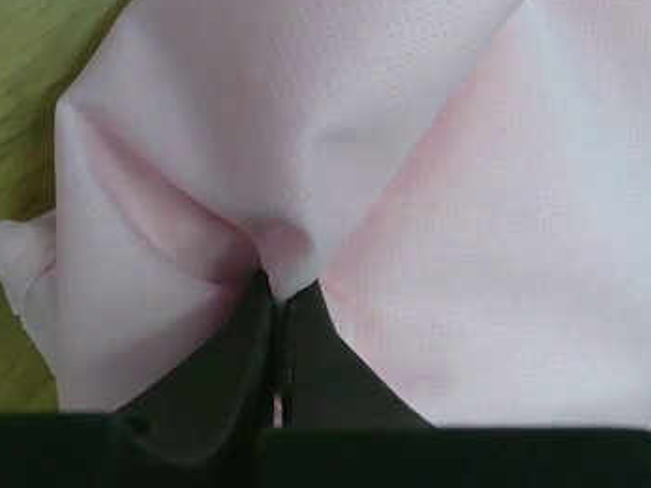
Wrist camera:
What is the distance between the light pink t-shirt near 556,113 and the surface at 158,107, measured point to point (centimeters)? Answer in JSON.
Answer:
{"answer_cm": 9.0}
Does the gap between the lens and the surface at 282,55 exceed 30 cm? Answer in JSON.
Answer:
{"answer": false}
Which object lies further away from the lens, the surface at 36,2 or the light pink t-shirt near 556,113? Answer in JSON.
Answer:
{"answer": "light pink t-shirt near 556,113"}
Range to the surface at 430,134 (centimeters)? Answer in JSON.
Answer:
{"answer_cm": 15.7}
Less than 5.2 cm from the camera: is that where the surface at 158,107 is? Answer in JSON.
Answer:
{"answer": false}
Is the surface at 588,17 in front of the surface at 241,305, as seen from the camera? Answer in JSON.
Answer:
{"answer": false}
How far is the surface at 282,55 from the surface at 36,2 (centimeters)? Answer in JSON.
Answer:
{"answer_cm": 5.0}
